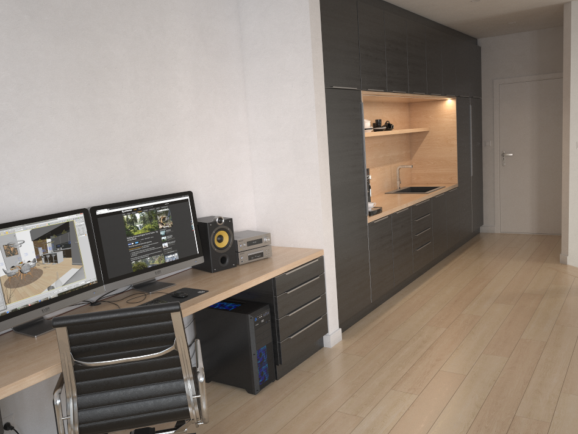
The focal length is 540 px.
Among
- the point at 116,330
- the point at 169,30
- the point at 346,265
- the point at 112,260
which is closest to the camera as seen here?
the point at 116,330

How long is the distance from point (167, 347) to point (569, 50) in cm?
519

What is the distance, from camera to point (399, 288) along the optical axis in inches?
208

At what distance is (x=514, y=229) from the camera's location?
7547 millimetres

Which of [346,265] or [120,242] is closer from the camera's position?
[120,242]

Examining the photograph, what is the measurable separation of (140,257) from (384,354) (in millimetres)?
1857

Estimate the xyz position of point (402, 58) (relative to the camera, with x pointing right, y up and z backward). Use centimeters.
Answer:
(106, 148, -507)

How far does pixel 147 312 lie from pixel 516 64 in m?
6.73

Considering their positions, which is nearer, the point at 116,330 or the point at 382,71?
the point at 116,330

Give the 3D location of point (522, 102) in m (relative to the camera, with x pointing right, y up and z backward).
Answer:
(3.13, 1.53, -7.23)

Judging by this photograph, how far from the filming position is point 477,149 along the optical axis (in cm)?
740

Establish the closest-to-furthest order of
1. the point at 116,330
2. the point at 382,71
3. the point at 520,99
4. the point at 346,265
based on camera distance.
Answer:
the point at 116,330
the point at 346,265
the point at 382,71
the point at 520,99

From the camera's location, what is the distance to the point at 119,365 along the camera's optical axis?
7.03 ft

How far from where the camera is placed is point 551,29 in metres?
6.91

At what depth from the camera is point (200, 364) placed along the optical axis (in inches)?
89.1

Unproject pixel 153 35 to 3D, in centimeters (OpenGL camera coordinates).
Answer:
(-82, 111, -333)

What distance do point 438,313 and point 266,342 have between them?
184 centimetres

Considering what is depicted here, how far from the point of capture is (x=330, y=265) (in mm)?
4003

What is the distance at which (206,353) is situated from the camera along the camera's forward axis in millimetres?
3539

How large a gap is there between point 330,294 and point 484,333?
3.99 feet

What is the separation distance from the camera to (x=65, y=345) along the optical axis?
2.03 metres

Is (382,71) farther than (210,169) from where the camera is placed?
Yes

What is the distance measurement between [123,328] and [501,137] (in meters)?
6.63
